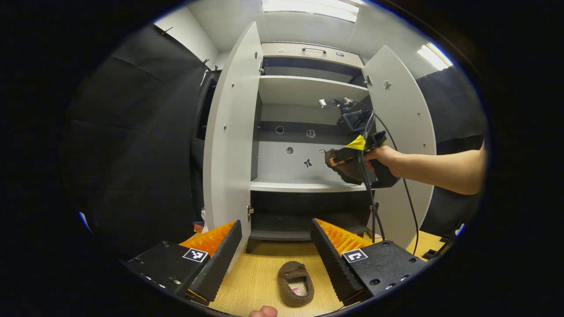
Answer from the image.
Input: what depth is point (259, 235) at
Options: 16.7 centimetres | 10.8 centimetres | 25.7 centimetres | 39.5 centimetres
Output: 39.5 centimetres
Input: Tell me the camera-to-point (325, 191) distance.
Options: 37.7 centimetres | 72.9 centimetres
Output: 37.7 centimetres
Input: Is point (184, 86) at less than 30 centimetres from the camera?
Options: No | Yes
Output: No
